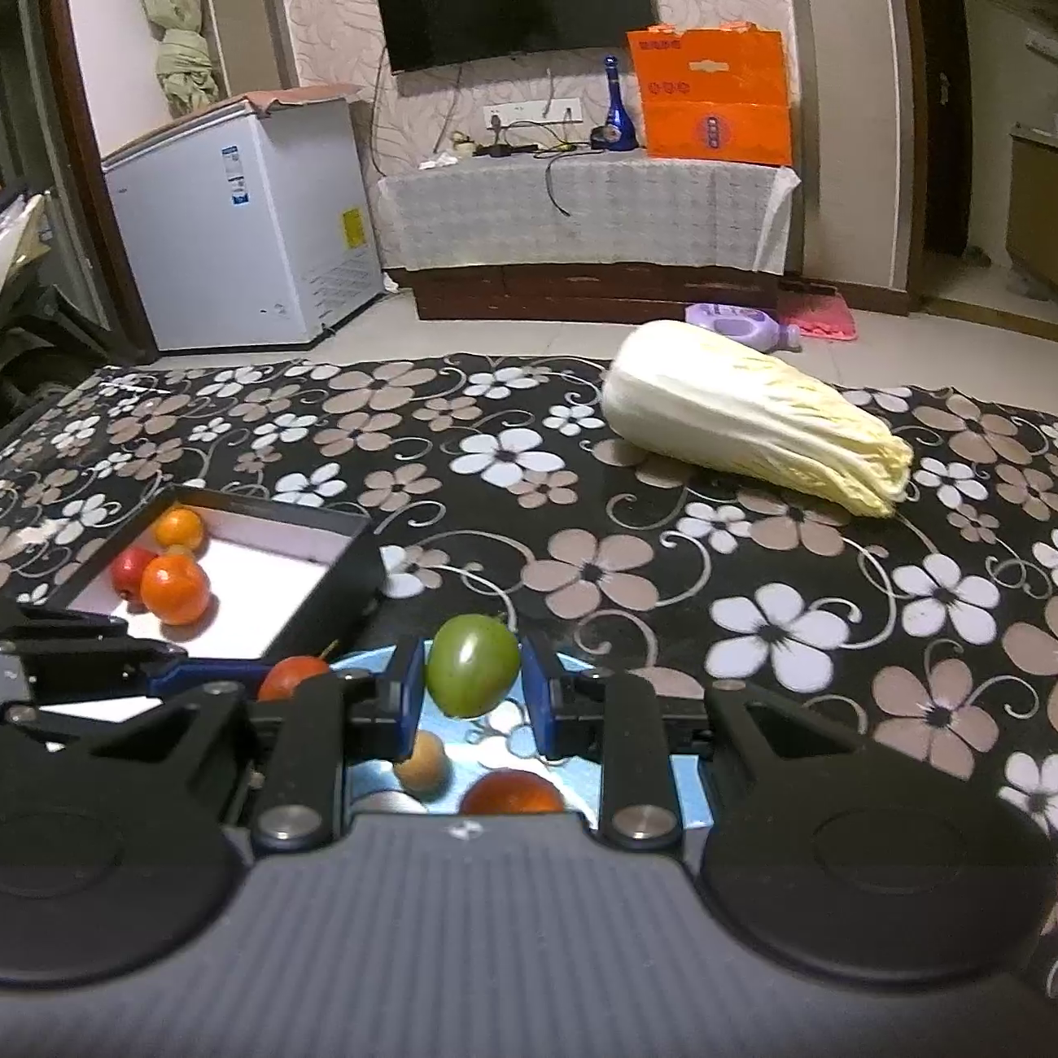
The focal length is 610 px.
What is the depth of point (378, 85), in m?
1.84
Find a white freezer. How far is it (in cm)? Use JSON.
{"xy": [239, 211], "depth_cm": 167.3}
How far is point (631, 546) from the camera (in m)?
0.33
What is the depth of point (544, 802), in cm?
18.1
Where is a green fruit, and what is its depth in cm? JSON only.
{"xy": [474, 652], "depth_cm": 14.0}
